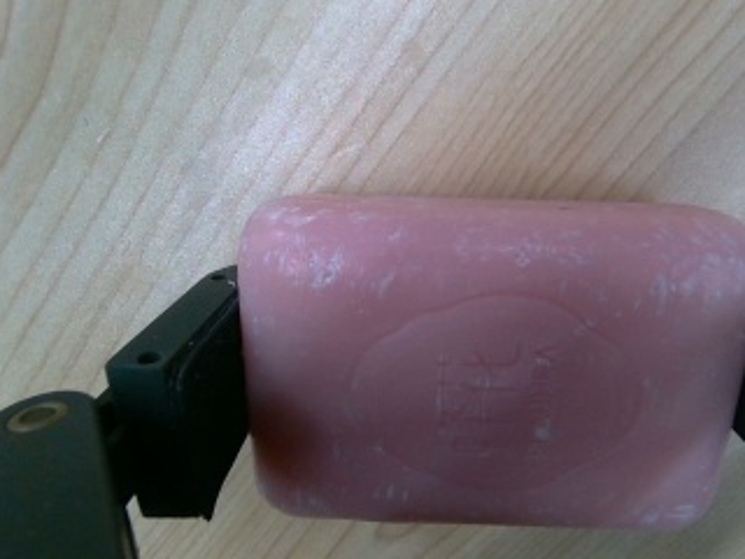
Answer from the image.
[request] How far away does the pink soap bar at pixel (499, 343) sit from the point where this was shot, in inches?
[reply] 2.7 inches
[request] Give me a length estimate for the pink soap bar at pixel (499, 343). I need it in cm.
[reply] 7.3 centimeters
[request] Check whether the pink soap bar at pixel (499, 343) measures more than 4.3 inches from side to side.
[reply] No
